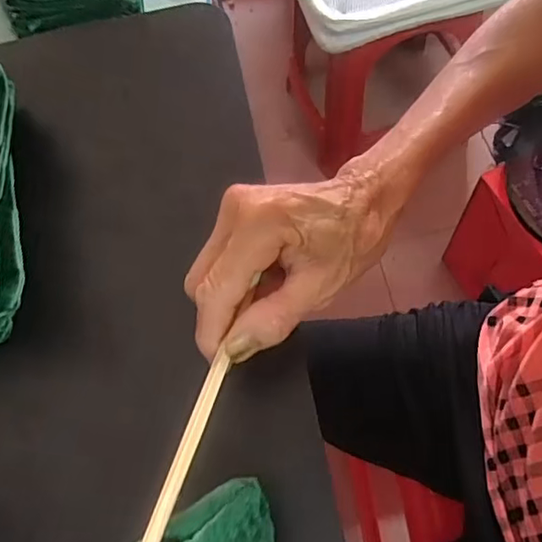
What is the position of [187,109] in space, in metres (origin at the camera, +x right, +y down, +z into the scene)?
(-0.058, -0.112, 0.373)

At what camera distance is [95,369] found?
353 millimetres

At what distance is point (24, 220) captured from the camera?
0.366 m

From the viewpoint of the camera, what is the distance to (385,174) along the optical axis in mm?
289

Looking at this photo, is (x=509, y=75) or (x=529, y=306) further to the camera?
(x=529, y=306)

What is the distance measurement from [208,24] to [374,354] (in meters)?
0.326

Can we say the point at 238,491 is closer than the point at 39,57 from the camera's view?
Yes

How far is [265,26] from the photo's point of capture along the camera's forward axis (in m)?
1.456

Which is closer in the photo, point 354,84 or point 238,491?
point 238,491

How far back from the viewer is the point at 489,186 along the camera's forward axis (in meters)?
0.780

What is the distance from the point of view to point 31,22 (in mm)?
505

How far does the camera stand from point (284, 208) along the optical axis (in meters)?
0.262

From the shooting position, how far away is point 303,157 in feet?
4.329

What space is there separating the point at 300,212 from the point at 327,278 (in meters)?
0.034

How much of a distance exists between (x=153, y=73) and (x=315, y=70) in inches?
38.71

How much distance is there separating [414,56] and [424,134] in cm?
116.6

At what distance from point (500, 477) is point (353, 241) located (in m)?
0.245

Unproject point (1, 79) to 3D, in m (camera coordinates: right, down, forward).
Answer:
(-0.179, -0.129, 0.364)

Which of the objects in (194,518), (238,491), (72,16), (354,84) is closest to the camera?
(194,518)

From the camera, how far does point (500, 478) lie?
406mm

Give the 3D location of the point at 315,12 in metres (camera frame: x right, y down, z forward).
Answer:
(0.067, -0.386, 0.779)

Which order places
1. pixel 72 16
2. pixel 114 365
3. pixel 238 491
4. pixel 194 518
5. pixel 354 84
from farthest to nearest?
pixel 354 84, pixel 72 16, pixel 114 365, pixel 238 491, pixel 194 518

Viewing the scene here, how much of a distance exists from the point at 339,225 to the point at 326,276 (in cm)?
2.6
